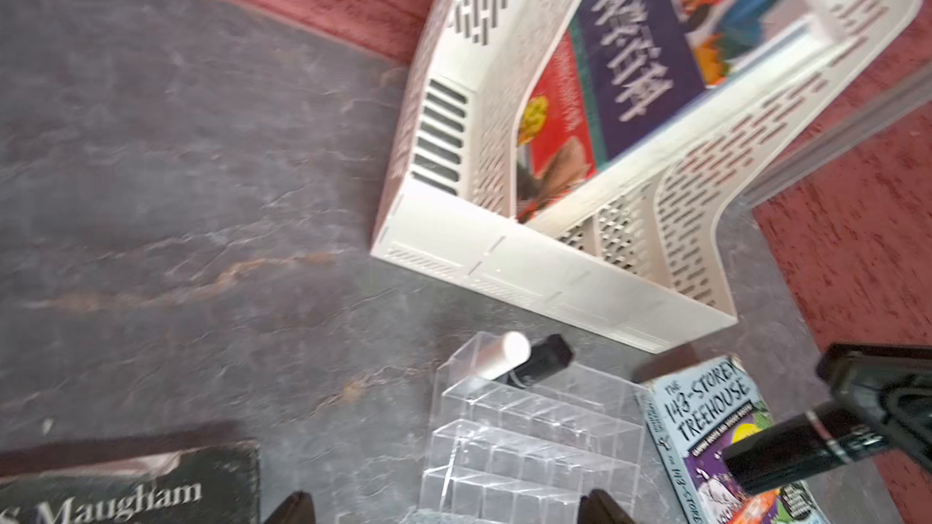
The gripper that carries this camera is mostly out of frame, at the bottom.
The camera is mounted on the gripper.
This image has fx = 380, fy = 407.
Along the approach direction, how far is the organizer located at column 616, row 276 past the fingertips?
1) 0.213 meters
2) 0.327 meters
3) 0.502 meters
1
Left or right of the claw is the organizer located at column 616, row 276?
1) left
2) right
2
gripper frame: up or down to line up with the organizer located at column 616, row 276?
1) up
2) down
2
